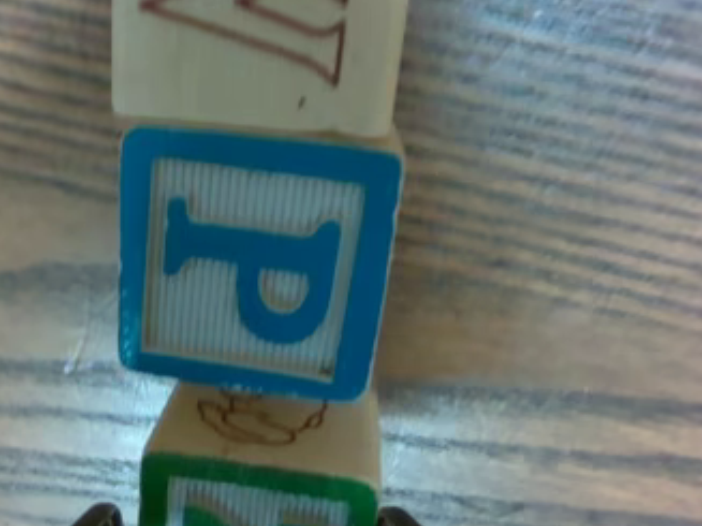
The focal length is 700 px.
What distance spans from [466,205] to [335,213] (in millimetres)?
36

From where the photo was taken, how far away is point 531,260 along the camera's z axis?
0.354 feet

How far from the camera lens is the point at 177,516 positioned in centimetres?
8.6

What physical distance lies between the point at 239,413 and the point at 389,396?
3.1cm

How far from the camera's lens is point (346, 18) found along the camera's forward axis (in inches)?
2.69

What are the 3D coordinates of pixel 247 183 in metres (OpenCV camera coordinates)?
(-0.011, -0.008, 0.073)

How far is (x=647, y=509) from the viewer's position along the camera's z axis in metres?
0.122

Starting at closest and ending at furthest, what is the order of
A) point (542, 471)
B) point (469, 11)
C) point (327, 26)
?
point (327, 26) → point (469, 11) → point (542, 471)

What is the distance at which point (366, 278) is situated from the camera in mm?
76

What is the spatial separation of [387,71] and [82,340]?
7.2cm

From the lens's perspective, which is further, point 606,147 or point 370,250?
point 606,147

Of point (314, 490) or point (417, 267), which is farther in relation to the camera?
point (417, 267)

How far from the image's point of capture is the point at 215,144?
72mm

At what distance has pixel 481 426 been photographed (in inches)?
4.60

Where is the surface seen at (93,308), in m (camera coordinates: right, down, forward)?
(-0.043, 0.007, 0.110)

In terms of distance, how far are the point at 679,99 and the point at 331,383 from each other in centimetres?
6.1

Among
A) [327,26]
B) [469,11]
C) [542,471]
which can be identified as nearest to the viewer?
[327,26]

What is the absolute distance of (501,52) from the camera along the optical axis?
0.098m

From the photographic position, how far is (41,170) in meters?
0.103

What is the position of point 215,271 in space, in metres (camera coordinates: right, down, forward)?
(-0.015, 0.001, 0.077)

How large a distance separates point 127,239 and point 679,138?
75 millimetres

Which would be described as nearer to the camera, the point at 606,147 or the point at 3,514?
the point at 606,147
